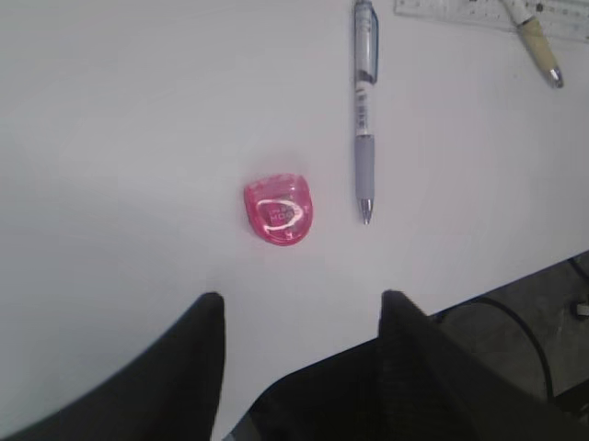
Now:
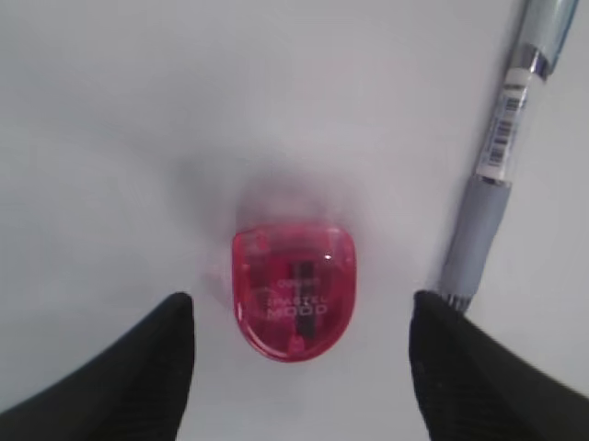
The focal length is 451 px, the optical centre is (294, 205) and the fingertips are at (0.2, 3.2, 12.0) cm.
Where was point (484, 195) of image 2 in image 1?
[362, 144]
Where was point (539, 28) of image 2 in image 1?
[363, 62]
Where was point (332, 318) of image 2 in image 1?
[303, 219]
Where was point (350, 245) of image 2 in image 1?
[303, 181]
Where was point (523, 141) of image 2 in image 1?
[373, 115]
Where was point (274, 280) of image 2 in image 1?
[269, 204]
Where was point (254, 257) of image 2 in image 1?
[256, 194]
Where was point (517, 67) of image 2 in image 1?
[359, 80]
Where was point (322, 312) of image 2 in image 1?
[297, 216]
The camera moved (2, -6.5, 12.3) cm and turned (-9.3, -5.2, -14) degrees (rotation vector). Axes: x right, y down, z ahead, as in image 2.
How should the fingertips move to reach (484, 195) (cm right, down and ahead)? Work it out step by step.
Match in image 1: (362, 144)
Lens distortion: small
With the camera's turn undone = (362, 144) rotated by (9.3, 5.2, 14) degrees = (430, 91)
Disparity in y = 91 − 195 = -104 px
Pixels from centre = 91 − 205 = -114 px
Depth = (focal length × move down − pixels from centre × move ahead) / disparity = (451 × (-6.5) − (-114) × 12.3) / (-104) = (-2931.5 − (-1402.2)) / (-104) = -1529.3 / (-104) = 14.7 cm
Right of the camera = (x − centre x) × depth / focal length = (484 − 294) × 14.7 / 451 = 6.2 cm
Down from the camera = (y − centre y) × depth / focal length = (195 − 205) × 14.7 / 451 = -0.3 cm
From the fingertips = (right, down, depth) − fingertips = (6.2, -0.3, 14.7) − (0.2, 3.2, 12.0) = (6.0, -3.5, 2.7) cm
Between the fingers? no
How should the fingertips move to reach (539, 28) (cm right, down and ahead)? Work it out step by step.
Match in image 1: (363, 62)
Lens distortion: small
With the camera's turn undone = (363, 62) rotated by (9.3, 5.2, 14) degrees = (457, 1)
Disparity in x = 457 − 539 = -82 px
Pixels from centre = 457 − 294 = 163 px
Depth = (focal length × move right − pixels from centre × move ahead) / disparity = (451 × 2 − 163 × 12.3) / (-82) = (902 − 2004.9) / (-82) = -1102.9 / (-82) = 13.5 cm
Right of the camera = (x − centre x) × depth / focal length = (539 − 294) × 13.5 / 451 = 7.3 cm
Down from the camera = (y − centre y) × depth / focal length = (28 − 205) × 13.5 / 451 = -5.3 cm
From the fingertips = (right, down, depth) − fingertips = (7.3, -5.3, 13.5) − (0.2, 3.2, 12.0) = (7.1, -8.5, 1.5) cm
Between the fingers? no
